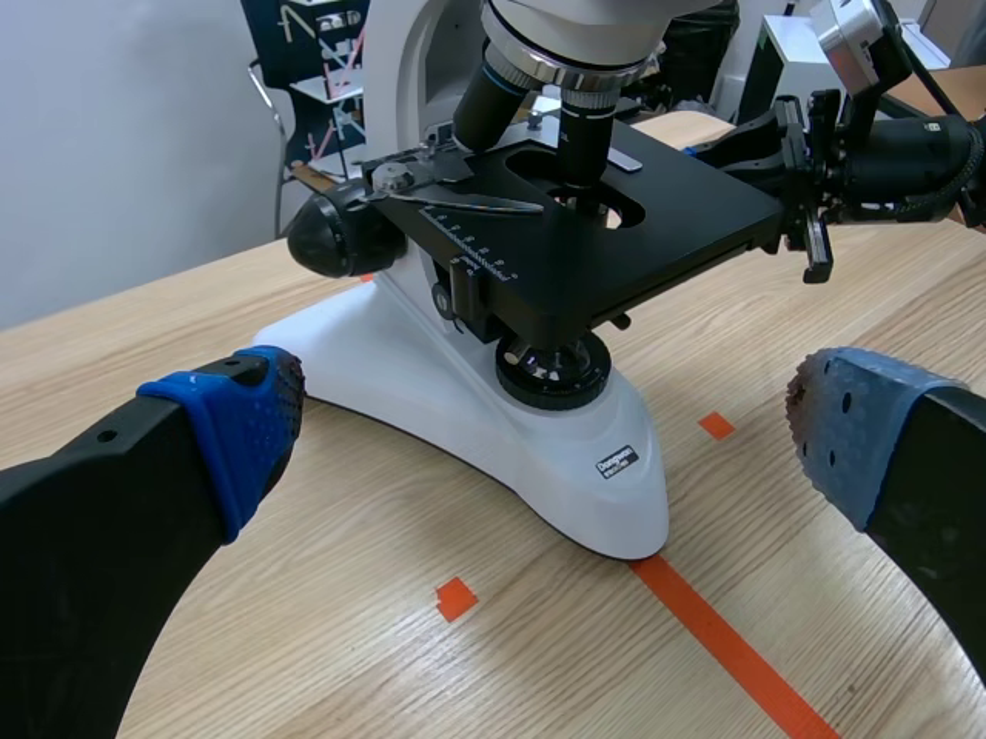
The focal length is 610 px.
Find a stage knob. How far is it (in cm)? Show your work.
Location: (341, 237)
Edge pixels: (311, 199), (369, 273)
Apparent size = sqrt((369 - 311)^2 + (273 - 199)^2) = 94 px
Real size ≈ 5.0 cm
Distance from the camera = focal length * real size / apparent size = 610 * 5.0 / 94 = 32.4 cm
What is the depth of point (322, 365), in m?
0.39
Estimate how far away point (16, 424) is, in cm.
40.2
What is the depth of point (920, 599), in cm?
33.0
